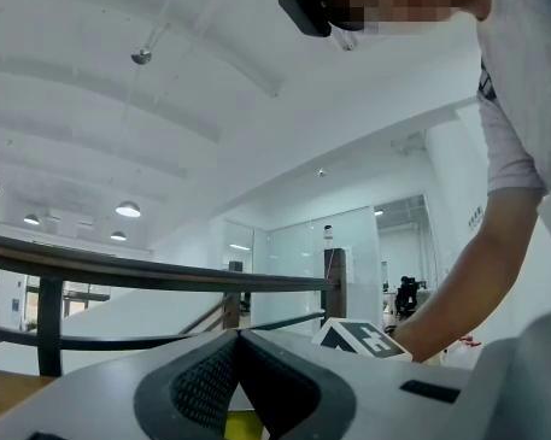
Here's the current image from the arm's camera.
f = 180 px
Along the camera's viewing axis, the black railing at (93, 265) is 29 centimetres out.
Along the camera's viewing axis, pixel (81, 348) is 22 centimetres out.
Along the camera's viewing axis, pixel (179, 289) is 45 centimetres out.
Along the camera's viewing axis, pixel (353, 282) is 374 centimetres out.
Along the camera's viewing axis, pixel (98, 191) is 421 centimetres out.
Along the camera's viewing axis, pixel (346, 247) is 404 centimetres out.
